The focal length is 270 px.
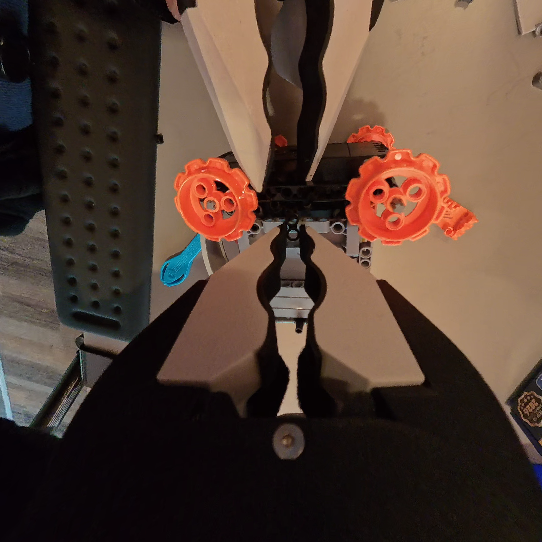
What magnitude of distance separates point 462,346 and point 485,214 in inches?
5.38

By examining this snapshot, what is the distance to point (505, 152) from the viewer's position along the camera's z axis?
0.195 m

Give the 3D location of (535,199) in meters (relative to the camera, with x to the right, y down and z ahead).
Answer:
(0.218, -0.059, 0.204)

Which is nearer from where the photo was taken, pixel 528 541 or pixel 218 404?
pixel 528 541

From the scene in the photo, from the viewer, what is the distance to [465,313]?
25.5cm

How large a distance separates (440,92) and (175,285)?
0.290m

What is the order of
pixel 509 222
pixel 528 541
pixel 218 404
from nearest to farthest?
pixel 528 541 < pixel 218 404 < pixel 509 222

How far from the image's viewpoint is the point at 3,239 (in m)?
1.608

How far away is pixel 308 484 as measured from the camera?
46 mm

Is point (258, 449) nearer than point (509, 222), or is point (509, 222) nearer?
point (258, 449)

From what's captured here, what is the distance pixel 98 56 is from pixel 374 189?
23.8cm

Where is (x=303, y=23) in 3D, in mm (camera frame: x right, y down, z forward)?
(14, -105, 108)

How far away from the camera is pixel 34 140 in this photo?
24.5 cm

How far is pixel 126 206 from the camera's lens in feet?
0.835

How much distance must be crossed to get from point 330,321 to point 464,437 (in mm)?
37

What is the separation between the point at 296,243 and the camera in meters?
0.146

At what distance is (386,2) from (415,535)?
270 millimetres

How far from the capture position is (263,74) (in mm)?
92

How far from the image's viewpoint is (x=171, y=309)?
0.086 m

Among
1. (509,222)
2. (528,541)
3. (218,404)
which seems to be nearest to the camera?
(528,541)

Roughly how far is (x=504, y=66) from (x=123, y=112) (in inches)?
11.45

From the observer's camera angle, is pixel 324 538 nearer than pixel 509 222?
Yes

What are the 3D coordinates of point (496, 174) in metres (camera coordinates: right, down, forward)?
(0.183, -0.079, 0.203)
